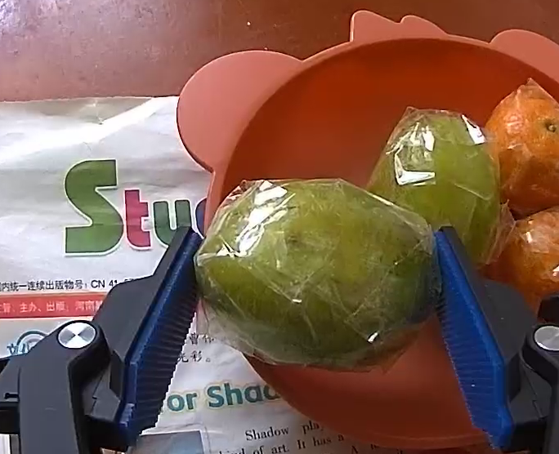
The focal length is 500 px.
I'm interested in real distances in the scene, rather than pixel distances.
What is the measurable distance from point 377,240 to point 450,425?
0.06m

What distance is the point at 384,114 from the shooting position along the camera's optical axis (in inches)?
6.62

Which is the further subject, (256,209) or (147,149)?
(147,149)

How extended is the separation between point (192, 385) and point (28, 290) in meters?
0.06

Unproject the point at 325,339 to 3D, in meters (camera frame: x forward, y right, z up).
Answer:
(0.095, 0.008, -0.022)

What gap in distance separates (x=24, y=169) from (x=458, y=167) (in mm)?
133

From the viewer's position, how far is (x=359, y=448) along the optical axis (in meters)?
0.14

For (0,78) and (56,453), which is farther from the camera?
(0,78)

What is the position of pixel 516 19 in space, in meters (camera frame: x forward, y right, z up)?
(0.212, 0.117, 0.098)

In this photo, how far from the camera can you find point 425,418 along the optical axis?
128 mm

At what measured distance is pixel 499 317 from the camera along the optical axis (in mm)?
85

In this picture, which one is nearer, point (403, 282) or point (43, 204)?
point (403, 282)

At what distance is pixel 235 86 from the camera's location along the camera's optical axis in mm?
147

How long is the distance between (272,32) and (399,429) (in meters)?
0.15

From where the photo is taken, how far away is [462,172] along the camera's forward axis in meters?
0.13

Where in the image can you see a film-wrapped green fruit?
[315, 276]

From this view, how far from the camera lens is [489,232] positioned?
132mm

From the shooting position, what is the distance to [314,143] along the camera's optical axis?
15.8cm
